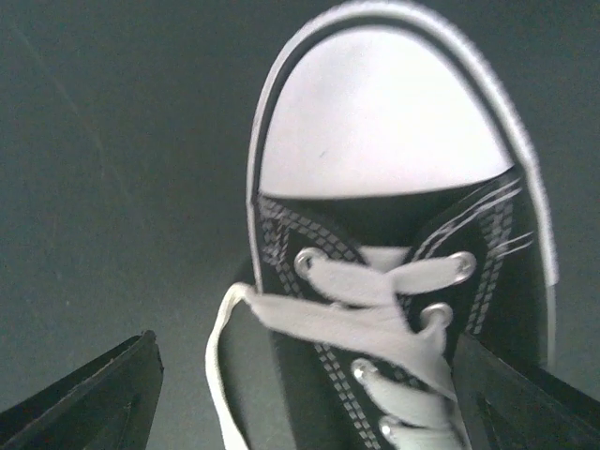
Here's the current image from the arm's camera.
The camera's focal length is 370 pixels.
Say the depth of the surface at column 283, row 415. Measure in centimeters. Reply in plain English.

Looks like 14.7 cm.

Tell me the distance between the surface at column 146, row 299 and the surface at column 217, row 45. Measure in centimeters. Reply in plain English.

roughly 10.5 cm

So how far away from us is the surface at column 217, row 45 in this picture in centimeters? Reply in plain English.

It's roughly 13.8 cm from the lens.

